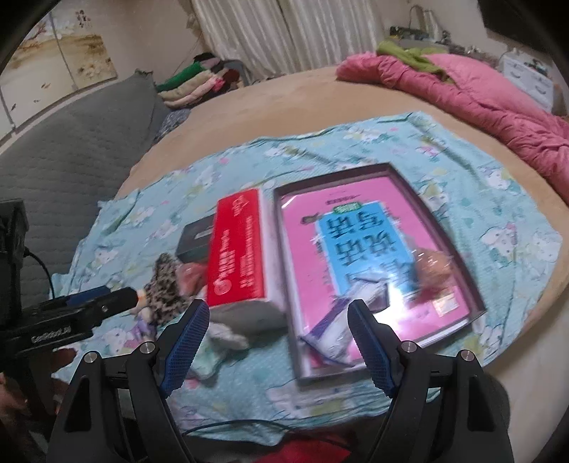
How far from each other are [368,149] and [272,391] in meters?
0.50

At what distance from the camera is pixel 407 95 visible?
62.9 cm

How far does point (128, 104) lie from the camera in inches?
37.60

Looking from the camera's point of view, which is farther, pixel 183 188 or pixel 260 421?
pixel 183 188

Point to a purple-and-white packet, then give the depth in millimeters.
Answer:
(341,328), 198 millimeters

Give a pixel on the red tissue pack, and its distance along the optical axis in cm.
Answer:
(238, 256), 23.6 cm

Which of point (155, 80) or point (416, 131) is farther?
point (155, 80)

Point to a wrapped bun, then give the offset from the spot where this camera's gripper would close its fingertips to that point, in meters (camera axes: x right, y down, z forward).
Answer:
(434, 267), offset (0.172, -0.010, 0.073)

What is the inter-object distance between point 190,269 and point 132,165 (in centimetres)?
109.0

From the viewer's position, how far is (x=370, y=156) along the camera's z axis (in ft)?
1.40

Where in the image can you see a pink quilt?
(480, 96)

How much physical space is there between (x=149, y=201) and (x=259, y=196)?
48.1 centimetres

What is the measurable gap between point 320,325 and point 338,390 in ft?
0.26

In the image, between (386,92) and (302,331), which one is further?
(386,92)

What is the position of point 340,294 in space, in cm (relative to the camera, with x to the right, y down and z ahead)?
(7.4, 6.2, 25.8)

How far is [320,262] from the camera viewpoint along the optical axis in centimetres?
29.4

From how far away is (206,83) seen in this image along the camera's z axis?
1.40m

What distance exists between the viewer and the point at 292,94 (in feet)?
2.92

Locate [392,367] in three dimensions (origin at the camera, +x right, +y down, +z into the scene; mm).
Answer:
(41, 45, 63)

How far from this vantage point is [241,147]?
605mm

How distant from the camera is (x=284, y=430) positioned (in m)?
0.19
